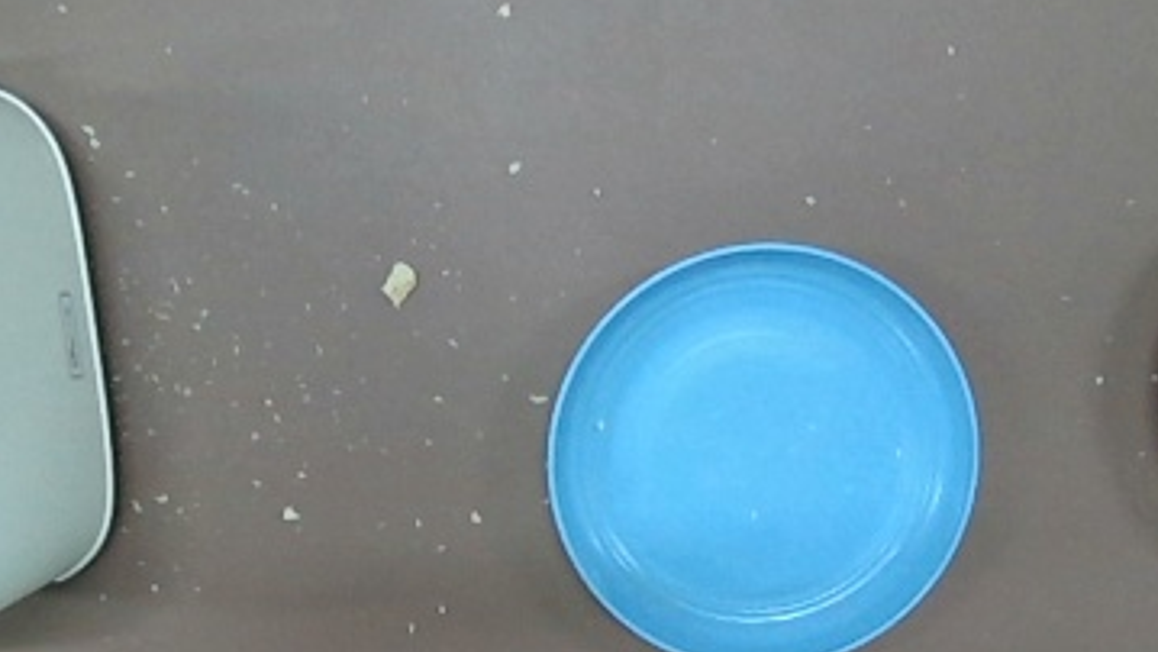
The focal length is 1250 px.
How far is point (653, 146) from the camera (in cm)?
57.3
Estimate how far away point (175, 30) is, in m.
0.562
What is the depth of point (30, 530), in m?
0.497
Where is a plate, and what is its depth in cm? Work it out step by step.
Pixel: (766, 417)
Edge pixels: (549, 458), (975, 458)
Span in pixels = 975 - 549 = 426 px
Real span ~ 19.7 cm
Distance = focal length * real span / span in pixels = 1250 * 19.7 / 426 = 57.8 cm
